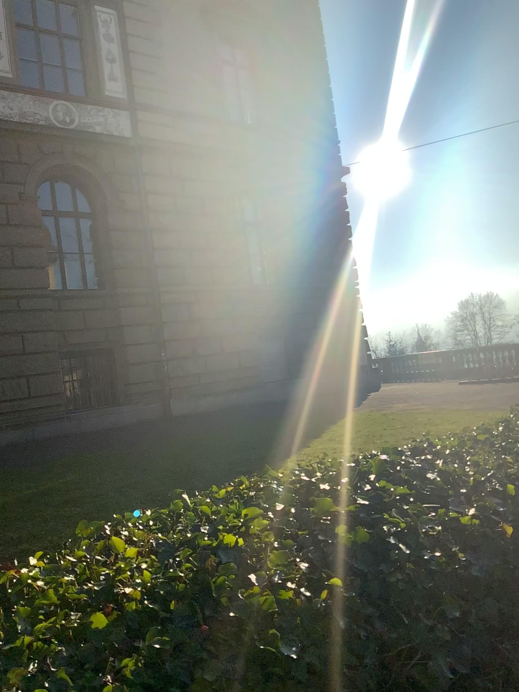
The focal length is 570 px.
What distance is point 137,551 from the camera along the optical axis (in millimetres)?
1391

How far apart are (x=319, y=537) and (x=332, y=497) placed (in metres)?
0.25

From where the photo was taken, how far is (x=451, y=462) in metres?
2.00

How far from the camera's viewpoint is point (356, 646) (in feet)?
3.84

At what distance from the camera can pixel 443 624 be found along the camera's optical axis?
4.02 feet

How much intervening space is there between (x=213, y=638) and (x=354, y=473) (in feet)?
3.19

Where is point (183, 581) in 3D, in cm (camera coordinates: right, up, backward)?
(-16, -51, -121)

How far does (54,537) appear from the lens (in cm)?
385

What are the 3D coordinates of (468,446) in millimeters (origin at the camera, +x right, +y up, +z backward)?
(784, -402, -2143)

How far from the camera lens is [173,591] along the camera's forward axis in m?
1.17

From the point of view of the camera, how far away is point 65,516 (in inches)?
170

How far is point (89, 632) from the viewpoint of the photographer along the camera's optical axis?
1.03m

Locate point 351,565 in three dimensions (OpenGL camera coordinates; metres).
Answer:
(0.22, -0.54, -1.36)

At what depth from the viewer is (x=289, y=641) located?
110cm

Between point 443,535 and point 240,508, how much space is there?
22.3 inches
